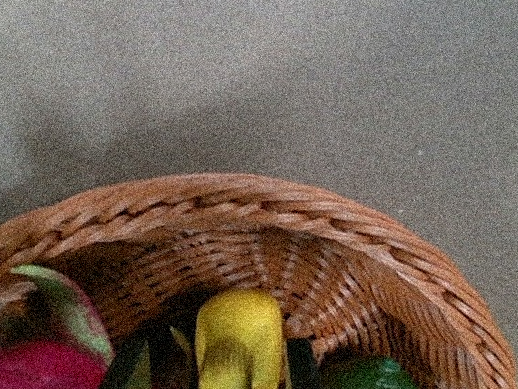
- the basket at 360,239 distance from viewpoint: 0.183 meters
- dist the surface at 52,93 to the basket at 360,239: 0.143 meters
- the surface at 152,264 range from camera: 0.241 meters
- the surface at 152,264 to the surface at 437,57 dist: 0.158 meters
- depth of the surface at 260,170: 0.244 meters
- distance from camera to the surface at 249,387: 0.156 meters
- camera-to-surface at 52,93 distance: 0.225 meters
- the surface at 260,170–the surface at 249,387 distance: 0.110 meters
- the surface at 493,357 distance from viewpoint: 0.205 meters
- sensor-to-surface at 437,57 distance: 0.235 meters
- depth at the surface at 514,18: 0.232 meters
